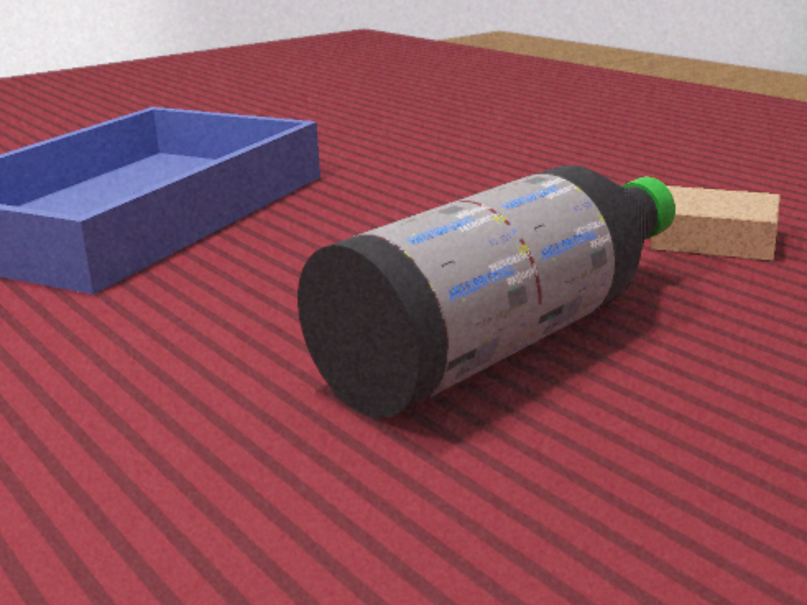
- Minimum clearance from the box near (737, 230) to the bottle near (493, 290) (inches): 1
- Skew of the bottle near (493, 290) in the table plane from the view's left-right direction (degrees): 44
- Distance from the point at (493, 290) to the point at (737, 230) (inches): 8
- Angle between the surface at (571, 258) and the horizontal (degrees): 71
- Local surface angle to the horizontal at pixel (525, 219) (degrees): 33
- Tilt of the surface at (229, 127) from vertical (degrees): 0
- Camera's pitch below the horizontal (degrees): 24
